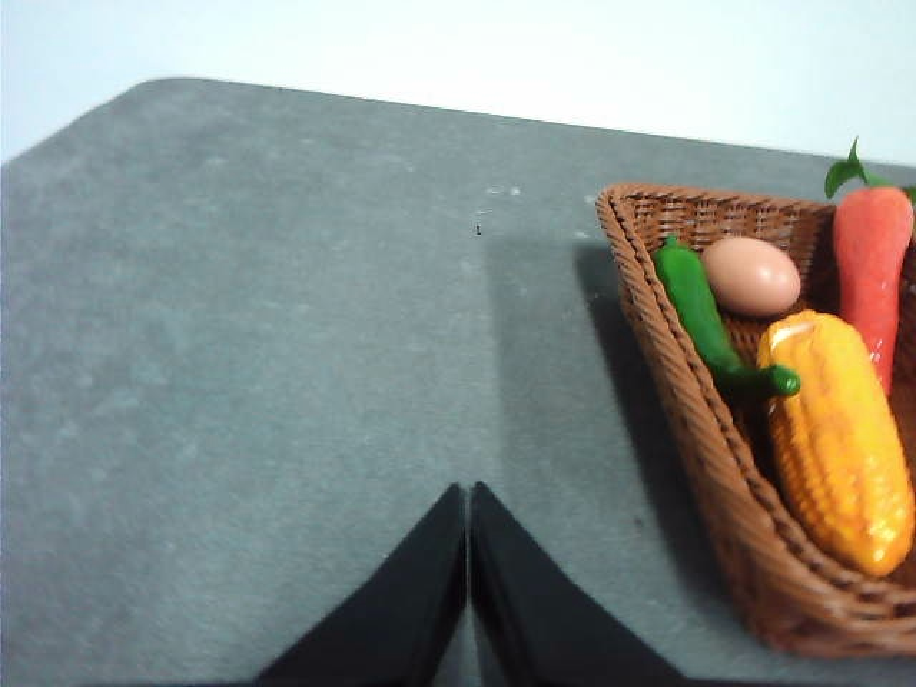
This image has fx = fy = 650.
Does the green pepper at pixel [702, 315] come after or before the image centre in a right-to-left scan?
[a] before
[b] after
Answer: a
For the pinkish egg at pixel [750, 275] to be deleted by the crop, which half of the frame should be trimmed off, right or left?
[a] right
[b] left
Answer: a
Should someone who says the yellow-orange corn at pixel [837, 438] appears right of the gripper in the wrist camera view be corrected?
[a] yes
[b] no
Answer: b
